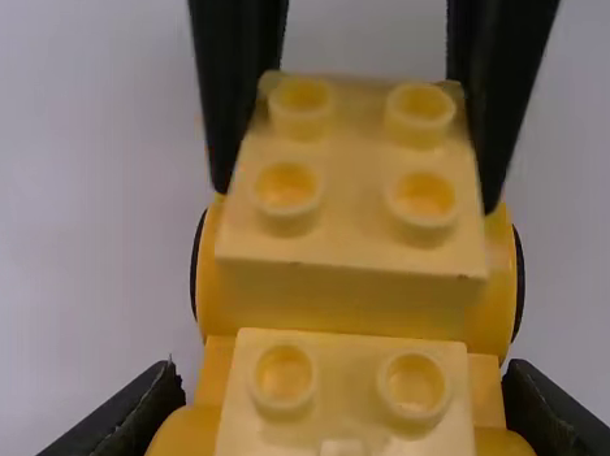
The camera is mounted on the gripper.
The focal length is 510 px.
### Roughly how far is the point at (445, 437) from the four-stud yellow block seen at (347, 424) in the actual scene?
Around 0.012 m, point to point.

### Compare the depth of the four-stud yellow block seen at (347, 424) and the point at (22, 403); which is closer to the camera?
The closer one is the four-stud yellow block seen at (347, 424).

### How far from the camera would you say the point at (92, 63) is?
Roughly 0.176 m.

